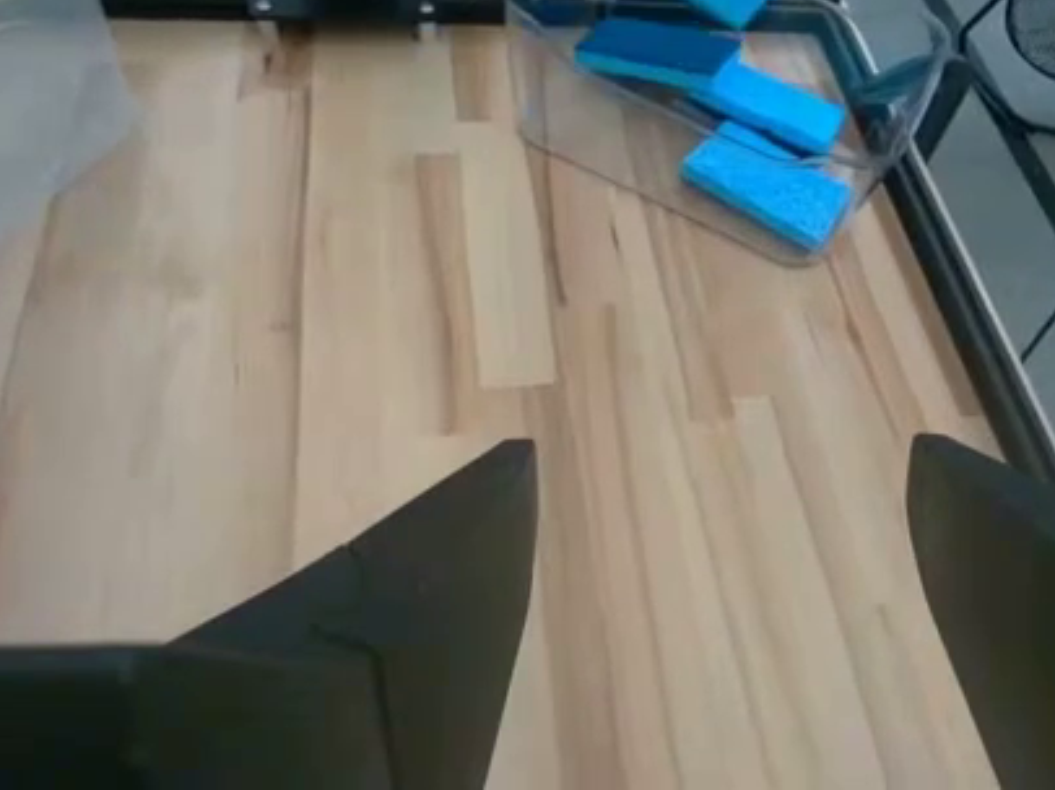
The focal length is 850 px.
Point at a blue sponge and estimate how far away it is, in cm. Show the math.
Position in the image: (752, 178)
Endpoints: (702, 144), (836, 224)
Span in pixels = sqrt((836 - 702)^2 + (224 - 144)^2) = 156 px
True span ≈ 10.3 cm
Distance from the camera = focal length * true span / span in pixels = 850 * 10.3 / 156 = 56.1 cm
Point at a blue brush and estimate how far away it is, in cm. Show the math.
Position in the image: (632, 48)
Endpoints: (585, 39), (723, 65)
Span in pixels = sqrt((723 - 585)^2 + (65 - 39)^2) = 140 px
True span ≈ 9.9 cm
Distance from the camera = focal length * true span / span in pixels = 850 * 9.9 / 140 = 60.1 cm
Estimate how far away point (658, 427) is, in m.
0.462
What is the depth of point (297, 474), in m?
0.413
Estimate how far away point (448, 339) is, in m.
0.471
